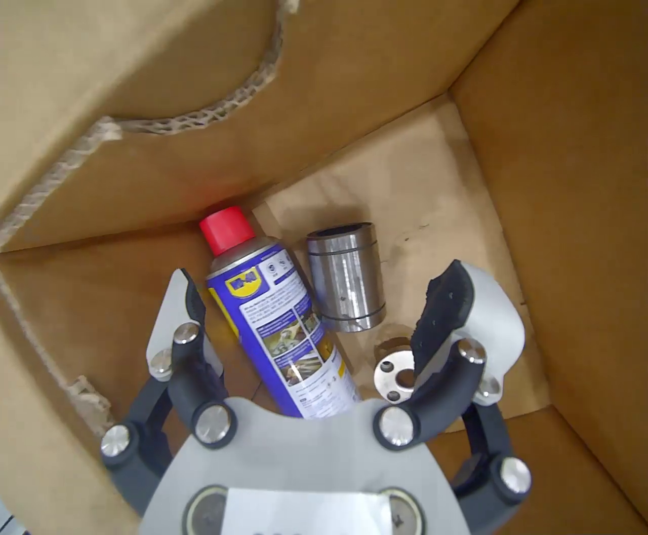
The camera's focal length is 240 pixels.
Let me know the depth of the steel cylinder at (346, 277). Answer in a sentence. The steel cylinder at (346, 277) sits about 15.7 cm away.
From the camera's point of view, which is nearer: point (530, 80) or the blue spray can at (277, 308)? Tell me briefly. Point (530, 80).
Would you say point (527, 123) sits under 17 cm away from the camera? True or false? true
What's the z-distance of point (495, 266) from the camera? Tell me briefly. 18.7 cm or so.
